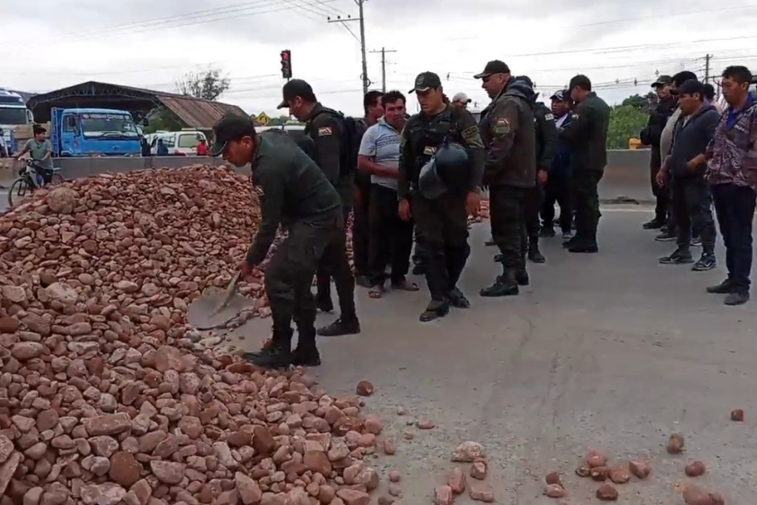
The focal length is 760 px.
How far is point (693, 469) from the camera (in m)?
3.236
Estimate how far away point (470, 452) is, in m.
3.436
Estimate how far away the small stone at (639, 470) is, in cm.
322.9
